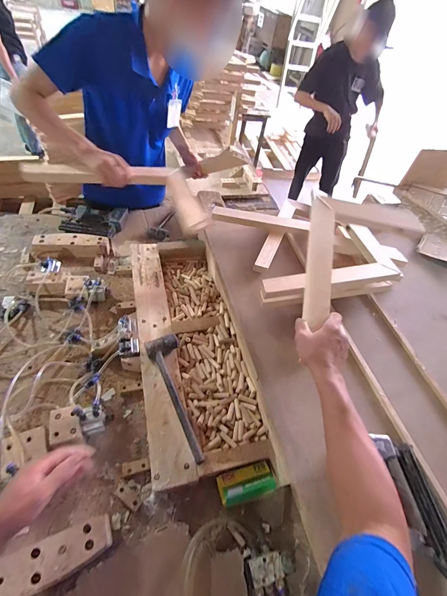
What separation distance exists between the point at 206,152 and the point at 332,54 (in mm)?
1145

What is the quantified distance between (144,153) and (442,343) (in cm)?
120.8

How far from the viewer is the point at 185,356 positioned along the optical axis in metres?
0.814

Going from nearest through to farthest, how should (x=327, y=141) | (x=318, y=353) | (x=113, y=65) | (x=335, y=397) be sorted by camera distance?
(x=335, y=397)
(x=318, y=353)
(x=113, y=65)
(x=327, y=141)

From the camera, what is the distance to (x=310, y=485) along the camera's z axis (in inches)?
23.30

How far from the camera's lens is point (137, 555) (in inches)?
22.51

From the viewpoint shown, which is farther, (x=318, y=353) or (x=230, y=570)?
(x=230, y=570)

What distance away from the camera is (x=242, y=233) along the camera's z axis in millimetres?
1069

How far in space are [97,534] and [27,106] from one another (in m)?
1.047

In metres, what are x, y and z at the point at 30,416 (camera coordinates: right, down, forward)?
(-0.469, 0.288, 0.695)

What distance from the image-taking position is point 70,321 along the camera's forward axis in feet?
2.885

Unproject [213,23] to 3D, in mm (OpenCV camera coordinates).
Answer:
(-28, -803, 835)

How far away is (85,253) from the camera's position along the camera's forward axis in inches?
41.76

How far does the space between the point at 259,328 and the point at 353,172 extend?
6.549 ft

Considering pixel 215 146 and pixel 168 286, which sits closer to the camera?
pixel 168 286

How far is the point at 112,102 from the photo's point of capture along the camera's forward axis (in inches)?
36.04

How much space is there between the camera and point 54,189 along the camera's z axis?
2306 millimetres

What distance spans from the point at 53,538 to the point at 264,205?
1.424 meters

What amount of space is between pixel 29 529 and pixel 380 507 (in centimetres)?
64.9

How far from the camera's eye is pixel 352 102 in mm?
2037

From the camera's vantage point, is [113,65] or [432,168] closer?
[113,65]

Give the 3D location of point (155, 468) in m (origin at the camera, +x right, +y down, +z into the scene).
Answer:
(-0.148, 0.374, 0.625)

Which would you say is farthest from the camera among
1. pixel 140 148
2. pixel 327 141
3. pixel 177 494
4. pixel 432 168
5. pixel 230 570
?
pixel 327 141
